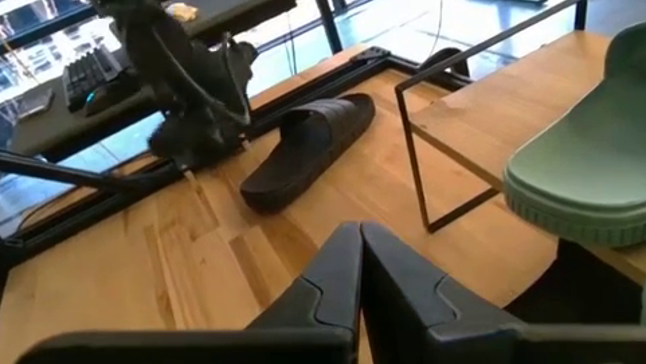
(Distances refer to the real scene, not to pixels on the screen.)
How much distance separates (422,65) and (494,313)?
28.26 inches

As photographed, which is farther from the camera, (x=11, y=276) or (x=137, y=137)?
(x=137, y=137)

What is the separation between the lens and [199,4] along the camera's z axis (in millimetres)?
1124

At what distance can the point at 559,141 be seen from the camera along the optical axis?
0.837ft

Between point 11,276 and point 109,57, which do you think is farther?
point 109,57

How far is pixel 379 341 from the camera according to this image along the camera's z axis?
84 millimetres

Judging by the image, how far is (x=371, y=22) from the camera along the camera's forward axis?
3.434 meters

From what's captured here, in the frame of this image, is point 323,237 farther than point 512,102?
Yes

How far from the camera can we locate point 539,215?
233 mm

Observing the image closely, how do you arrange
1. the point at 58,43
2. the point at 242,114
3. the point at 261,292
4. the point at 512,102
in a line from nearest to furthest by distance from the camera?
1. the point at 512,102
2. the point at 261,292
3. the point at 242,114
4. the point at 58,43

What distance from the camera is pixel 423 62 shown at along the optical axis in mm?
739

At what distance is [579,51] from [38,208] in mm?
847

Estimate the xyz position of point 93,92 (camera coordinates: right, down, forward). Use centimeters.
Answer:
(-50.4, -19.8, 94.2)

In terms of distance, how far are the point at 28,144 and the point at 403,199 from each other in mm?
819

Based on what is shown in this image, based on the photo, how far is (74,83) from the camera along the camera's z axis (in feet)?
3.410

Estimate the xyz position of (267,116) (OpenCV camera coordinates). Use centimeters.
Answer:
(-9.8, -11.8, 77.6)

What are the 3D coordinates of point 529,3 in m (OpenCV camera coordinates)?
(1.422, -1.228, 2.930)

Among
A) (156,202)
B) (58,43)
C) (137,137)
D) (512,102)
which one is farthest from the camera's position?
(58,43)

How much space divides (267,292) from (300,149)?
222mm

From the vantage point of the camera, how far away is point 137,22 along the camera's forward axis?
1.497ft

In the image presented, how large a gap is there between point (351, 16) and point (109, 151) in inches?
120.80

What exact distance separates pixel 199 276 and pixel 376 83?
452 mm

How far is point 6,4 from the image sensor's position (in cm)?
273.7
